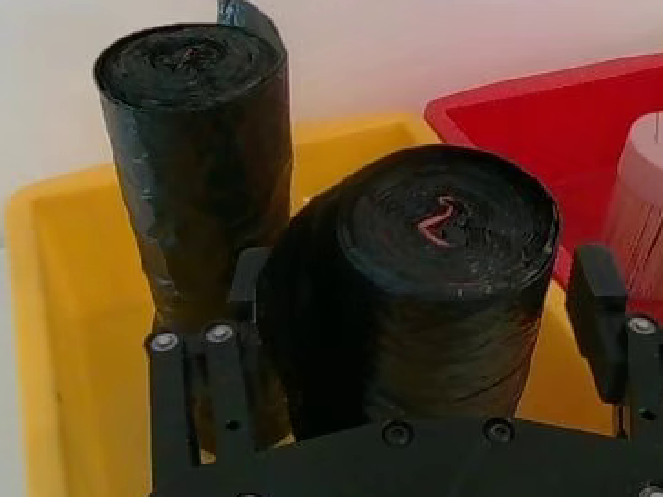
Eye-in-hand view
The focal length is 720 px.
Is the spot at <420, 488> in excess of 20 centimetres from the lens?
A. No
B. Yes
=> A
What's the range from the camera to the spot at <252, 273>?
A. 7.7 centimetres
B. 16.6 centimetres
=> B
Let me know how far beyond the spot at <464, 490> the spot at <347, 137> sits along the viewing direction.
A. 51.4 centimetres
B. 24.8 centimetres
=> B
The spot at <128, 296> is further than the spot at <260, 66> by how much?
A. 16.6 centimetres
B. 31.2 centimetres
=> A
